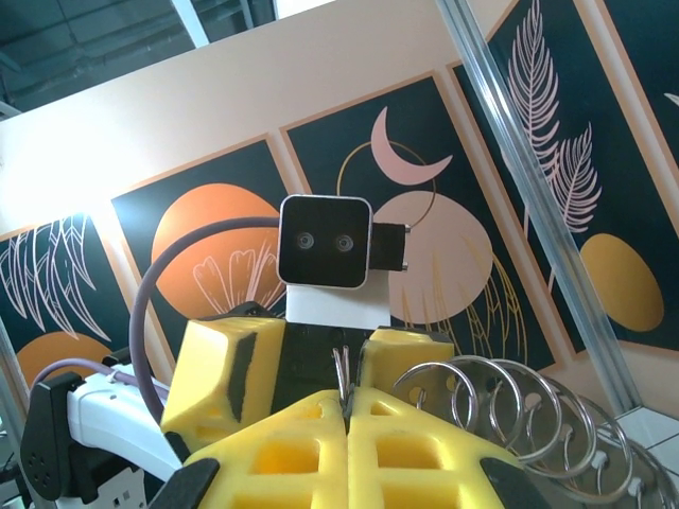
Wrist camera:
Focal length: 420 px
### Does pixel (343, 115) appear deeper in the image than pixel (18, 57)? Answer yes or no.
no

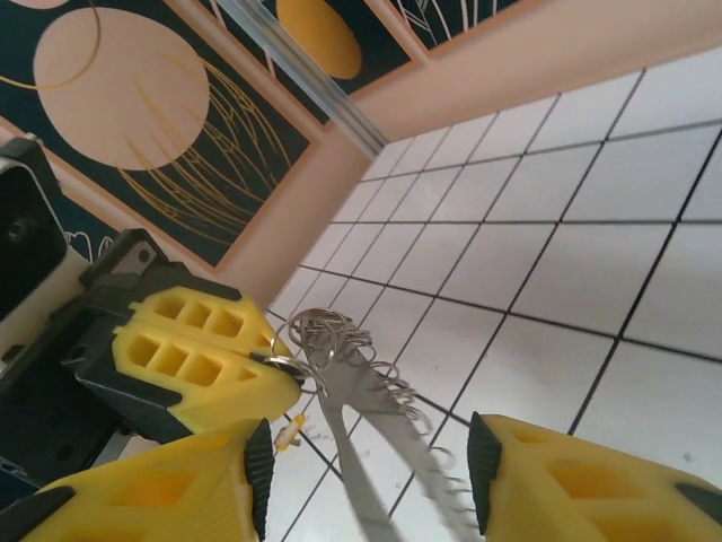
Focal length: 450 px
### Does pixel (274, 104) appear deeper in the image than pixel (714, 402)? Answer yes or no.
yes

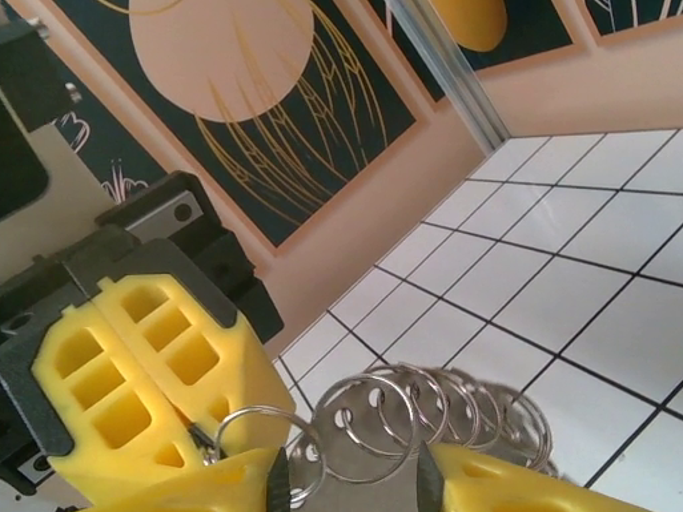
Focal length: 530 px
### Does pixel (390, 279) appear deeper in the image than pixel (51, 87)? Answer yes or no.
yes

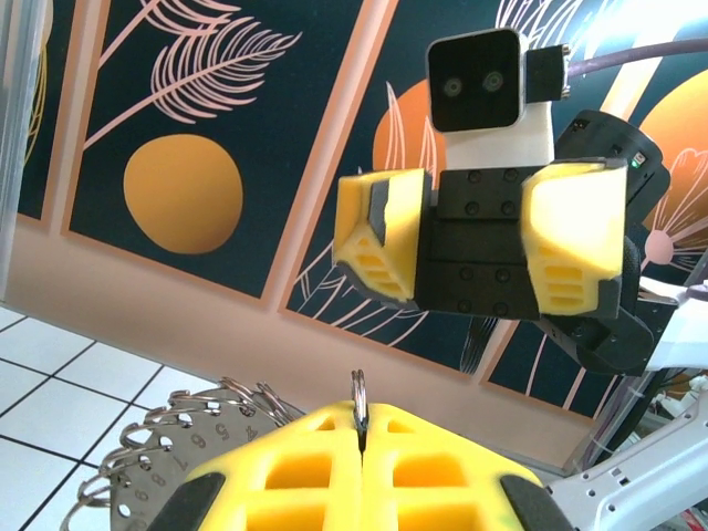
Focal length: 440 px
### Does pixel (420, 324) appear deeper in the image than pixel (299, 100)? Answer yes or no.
yes

